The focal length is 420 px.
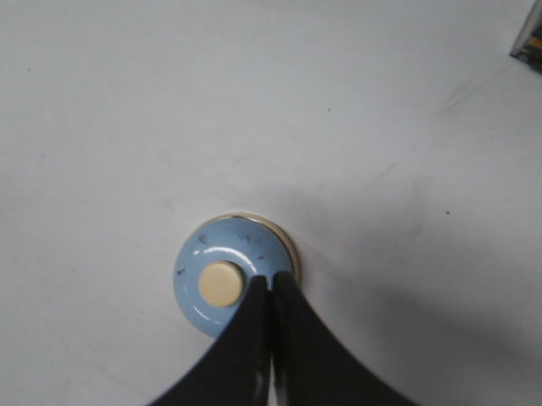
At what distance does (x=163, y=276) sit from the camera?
232mm

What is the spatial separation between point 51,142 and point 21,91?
0.037 m

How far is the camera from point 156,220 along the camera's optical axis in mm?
235

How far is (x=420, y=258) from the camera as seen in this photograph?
0.219 meters

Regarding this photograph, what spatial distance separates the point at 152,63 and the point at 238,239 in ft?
0.392

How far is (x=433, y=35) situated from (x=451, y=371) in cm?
17.6

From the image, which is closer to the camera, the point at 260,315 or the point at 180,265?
the point at 260,315

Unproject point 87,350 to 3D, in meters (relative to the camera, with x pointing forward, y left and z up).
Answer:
(0.234, 0.101, -0.088)

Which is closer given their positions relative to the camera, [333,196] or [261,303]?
[261,303]

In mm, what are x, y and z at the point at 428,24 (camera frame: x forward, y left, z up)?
(225, -86, 90)

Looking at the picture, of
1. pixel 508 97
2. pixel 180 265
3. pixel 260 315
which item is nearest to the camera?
pixel 260 315

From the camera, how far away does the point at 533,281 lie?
0.212 metres

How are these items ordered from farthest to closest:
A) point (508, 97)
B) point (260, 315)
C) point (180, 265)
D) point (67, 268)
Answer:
point (67, 268)
point (508, 97)
point (180, 265)
point (260, 315)

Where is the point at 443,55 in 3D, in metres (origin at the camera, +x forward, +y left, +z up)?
(0.223, -0.093, 0.073)

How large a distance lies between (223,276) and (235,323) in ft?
0.326

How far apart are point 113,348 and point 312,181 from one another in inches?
5.65

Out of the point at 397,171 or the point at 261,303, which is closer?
the point at 261,303

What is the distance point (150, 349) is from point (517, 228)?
20.4cm

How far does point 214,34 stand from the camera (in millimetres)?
239

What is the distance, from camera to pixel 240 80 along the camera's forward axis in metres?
0.235

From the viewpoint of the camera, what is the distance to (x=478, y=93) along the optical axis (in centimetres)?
22.0

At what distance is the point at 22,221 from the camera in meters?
0.244

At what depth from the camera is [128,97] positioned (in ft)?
0.794
